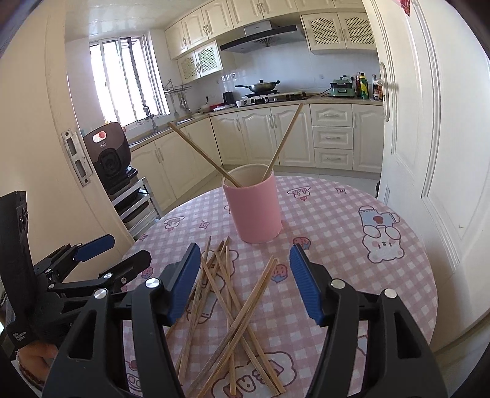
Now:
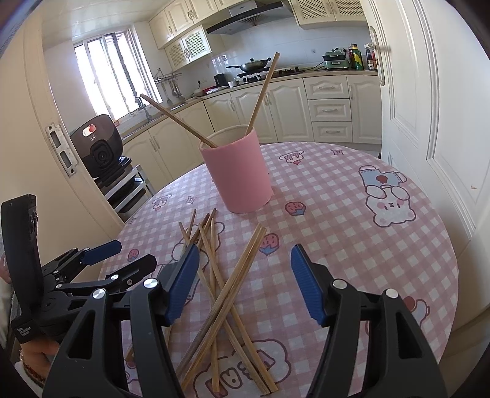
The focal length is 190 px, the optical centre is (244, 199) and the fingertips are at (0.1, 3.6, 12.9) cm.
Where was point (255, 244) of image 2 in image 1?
[268, 273]
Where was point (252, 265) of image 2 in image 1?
[265, 291]
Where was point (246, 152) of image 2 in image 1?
[264, 192]
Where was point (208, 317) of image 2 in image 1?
[227, 334]
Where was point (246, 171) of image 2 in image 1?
[263, 209]
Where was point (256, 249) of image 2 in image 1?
[269, 278]
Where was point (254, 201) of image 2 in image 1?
[266, 234]
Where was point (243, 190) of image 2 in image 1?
[257, 224]
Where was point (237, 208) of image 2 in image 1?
[250, 240]
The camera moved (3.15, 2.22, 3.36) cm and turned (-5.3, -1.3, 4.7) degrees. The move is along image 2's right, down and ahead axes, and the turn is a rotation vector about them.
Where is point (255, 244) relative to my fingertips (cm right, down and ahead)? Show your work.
Same point in image 1: (268, 273)
Lens distortion: small
With the camera's turn undone = (268, 273) rotated by (5.3, 1.3, -4.7) degrees = (277, 251)
Shift in x = 277 - 255 = 22 px
Pixels from centre = 277 - 244 = 33 px
Depth = (focal length * move right - pixels from centre * move ahead) / shift = (190 * 3.15 - 33 * 3.36) / 22 = (598.5 - 110.88) / 22 = 487.62 / 22 = 22.2 cm
Right of the camera ~ 1.4 cm
Down from the camera ~ 5.4 cm
From the fingertips = (right, down, depth) - fingertips = (1.4, 5.4, 22.2) - (0.1, 3.6, 12.9) = (1.3, 1.8, 9.3) cm
Between the fingers? no
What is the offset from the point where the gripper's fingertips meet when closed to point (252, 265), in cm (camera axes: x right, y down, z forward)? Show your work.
Same point in image 1: (265, 291)
Lens distortion: too large to triangulate
Depth by eye ~ 20.4 cm
Right of the camera ~ 0.9 cm
Down from the camera ~ 7.4 cm
From the fingertips = (right, down, depth) - fingertips = (0.9, 7.4, 20.4) - (0.1, 3.6, 12.9) = (0.8, 3.8, 7.5) cm
Between the fingers? no
